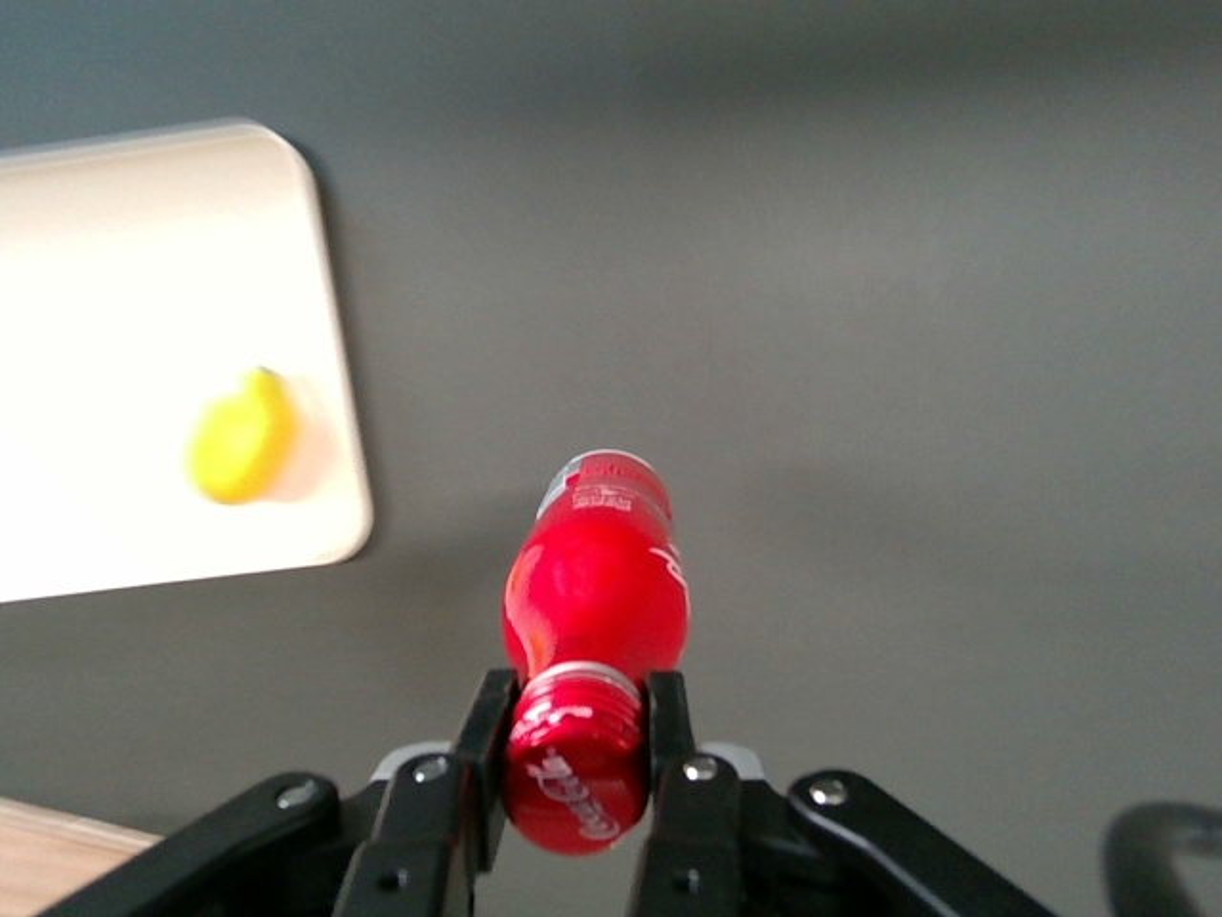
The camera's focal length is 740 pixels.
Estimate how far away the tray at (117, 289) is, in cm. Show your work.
Real size ≈ 27.5 cm
Edge pixels: (138, 138), (190, 580)
Size in the image = √((190 - 138)² + (580 - 138)²) = 445 px
Distance from the camera = focal length · real size / size in the image = 740 · 27.5 / 445 = 45.7 cm
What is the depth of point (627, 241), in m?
0.44
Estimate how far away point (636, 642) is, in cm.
16.1
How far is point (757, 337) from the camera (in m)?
0.45
